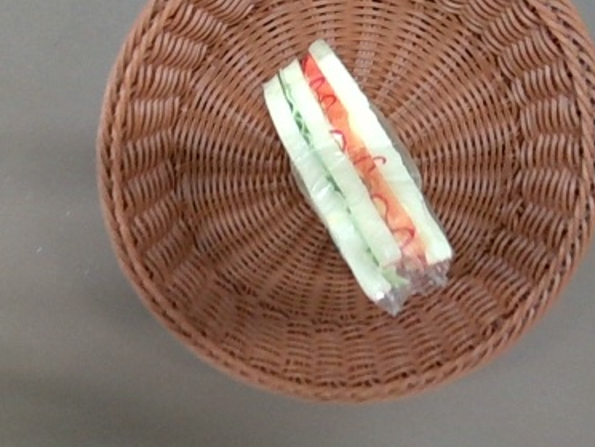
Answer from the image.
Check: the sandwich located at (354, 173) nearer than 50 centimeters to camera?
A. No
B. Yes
B.
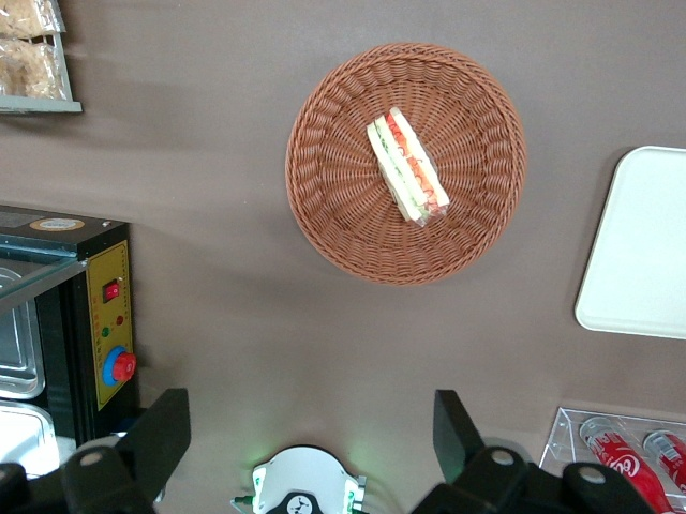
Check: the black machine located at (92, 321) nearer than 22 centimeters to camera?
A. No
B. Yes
A.
